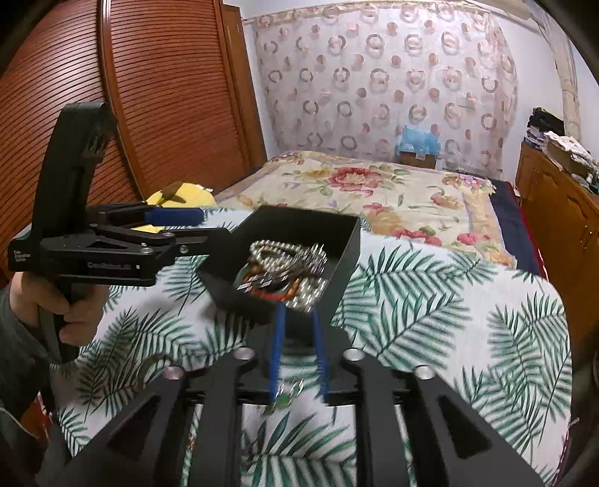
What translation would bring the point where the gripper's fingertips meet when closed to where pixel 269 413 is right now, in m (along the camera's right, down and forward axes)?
(-0.024, 0.092, 0.022)

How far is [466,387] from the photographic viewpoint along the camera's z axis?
0.427 feet

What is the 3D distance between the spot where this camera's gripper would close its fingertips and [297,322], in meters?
0.048

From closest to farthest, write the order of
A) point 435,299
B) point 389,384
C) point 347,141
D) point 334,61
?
1. point 389,384
2. point 435,299
3. point 334,61
4. point 347,141

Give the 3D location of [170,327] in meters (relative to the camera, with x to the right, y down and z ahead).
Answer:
(-0.149, 0.087, 0.229)

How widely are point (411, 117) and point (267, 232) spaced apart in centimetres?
189.7

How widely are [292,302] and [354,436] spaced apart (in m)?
0.133

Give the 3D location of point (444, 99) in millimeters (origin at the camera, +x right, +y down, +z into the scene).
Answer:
(1165, -1221, 1254)

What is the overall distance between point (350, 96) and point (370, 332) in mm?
2024

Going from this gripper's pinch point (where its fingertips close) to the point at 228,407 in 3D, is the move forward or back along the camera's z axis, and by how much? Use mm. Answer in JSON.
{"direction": "back", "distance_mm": 78}

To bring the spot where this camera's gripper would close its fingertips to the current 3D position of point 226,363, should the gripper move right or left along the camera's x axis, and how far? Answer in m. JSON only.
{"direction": "left", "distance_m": 0.026}

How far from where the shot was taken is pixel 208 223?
39.2cm

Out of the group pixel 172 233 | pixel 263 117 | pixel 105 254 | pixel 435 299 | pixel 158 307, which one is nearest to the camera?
pixel 105 254

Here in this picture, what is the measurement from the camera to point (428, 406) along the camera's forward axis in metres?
0.048

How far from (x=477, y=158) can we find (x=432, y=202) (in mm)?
1182

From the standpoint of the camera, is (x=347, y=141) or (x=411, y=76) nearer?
(x=411, y=76)

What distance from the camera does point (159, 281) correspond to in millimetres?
295

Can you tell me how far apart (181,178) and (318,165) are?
75.7 cm

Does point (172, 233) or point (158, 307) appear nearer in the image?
point (172, 233)

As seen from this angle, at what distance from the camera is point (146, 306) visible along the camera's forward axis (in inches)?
10.20

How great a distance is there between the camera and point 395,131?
64.68 inches

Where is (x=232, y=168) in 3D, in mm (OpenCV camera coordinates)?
(-379, -490, 1236)

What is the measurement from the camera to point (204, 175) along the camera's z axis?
1.075m

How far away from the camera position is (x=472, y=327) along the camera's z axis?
0.169m

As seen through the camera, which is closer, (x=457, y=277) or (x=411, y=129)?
(x=457, y=277)

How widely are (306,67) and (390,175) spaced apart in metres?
1.376

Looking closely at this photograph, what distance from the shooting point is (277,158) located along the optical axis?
1396 mm
